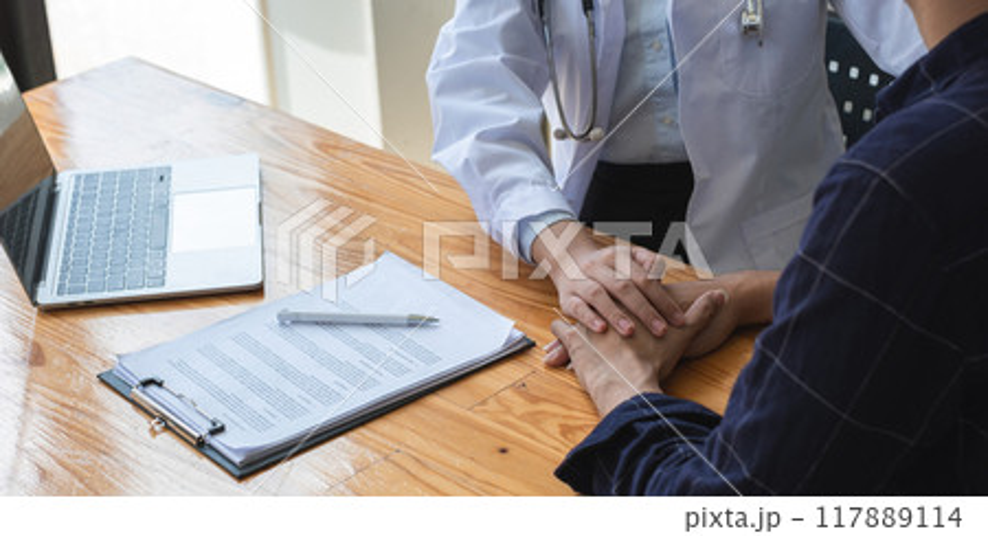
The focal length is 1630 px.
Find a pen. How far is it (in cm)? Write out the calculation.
Pixel: (354, 317)
Endpoints: (279, 315), (438, 321)
Span in pixels = sqrt((438 - 279)^2 + (321 - 315)^2) = 159 px
True span ≈ 14.0 cm
Distance = focal length * true span / span in pixels = 1630 * 14.0 / 159 = 143.5 cm
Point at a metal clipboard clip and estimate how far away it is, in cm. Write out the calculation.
Pixel: (167, 416)
Endpoints: (130, 389), (216, 433)
Span in pixels = sqrt((216 - 130)^2 + (433 - 389)^2) = 97 px
True span ≈ 7.9 cm
Distance = focal length * true span / span in pixels = 1630 * 7.9 / 97 = 132.8 cm
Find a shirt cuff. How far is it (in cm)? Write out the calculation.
Pixel: (539, 227)
Endpoints: (519, 247), (569, 211)
Span in pixels = sqrt((569 - 519)^2 + (247 - 211)^2) = 62 px
True span ≈ 5.9 cm
Distance = focal length * true span / span in pixels = 1630 * 5.9 / 62 = 155.1 cm
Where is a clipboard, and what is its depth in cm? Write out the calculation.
Pixel: (286, 451)
Endpoints: (159, 429), (532, 345)
Span in pixels = sqrt((532 - 159)^2 + (429 - 345)^2) = 382 px
True span ≈ 31.1 cm
Distance = focal length * true span / span in pixels = 1630 * 31.1 / 382 = 132.7 cm
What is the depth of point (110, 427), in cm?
132.7
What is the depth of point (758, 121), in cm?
174.3
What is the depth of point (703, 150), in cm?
173.2
